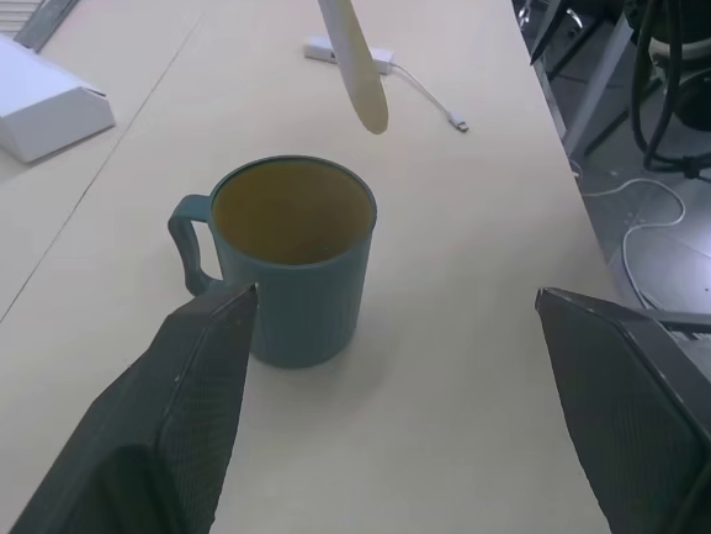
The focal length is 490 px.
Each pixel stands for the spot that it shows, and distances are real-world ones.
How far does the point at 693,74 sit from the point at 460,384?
0.785 ft

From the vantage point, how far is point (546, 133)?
466 millimetres

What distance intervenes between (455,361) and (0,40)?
510mm

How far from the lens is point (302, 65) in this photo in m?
0.536

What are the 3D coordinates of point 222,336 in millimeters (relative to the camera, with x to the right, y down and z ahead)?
(-22, 11, 79)

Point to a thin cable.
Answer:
(404, 69)

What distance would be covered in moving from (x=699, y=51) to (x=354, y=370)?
282 mm

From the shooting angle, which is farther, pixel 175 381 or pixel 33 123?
pixel 33 123

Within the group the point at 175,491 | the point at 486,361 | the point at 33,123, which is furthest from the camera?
the point at 33,123

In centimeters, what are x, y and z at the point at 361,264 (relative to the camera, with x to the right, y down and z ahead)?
(0.3, -0.1, 25.3)

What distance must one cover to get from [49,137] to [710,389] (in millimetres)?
474

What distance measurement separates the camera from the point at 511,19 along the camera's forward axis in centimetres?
64.7

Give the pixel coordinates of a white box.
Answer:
[33, 95]

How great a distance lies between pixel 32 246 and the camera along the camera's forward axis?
0.345 m

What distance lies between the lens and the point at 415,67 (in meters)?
0.541

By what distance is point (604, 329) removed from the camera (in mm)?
75

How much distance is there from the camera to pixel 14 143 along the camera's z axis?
15.56 inches

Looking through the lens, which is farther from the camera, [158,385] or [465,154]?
[465,154]

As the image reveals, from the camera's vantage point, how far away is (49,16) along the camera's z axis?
1.941 feet
